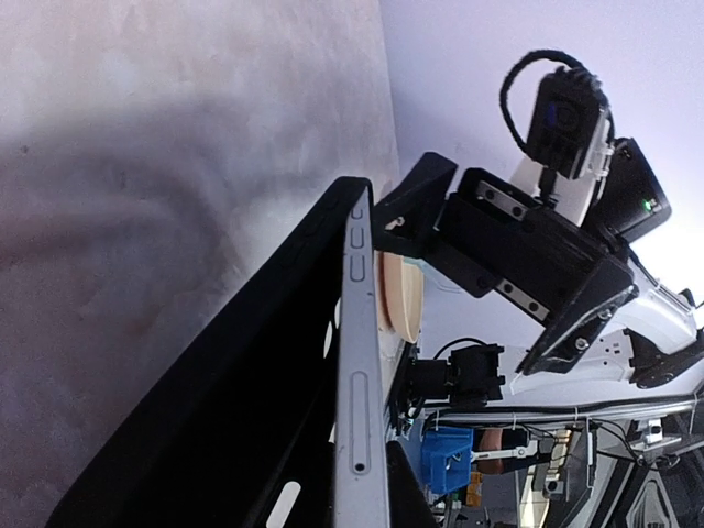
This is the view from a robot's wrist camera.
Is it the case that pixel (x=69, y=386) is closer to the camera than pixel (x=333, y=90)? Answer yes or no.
yes
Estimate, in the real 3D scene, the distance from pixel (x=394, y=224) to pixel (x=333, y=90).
15.7 cm
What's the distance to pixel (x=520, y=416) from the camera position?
76.6 cm
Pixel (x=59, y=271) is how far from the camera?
8.4 cm
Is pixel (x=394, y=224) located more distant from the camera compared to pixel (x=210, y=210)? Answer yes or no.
yes
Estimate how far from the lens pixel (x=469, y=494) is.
339.7 cm
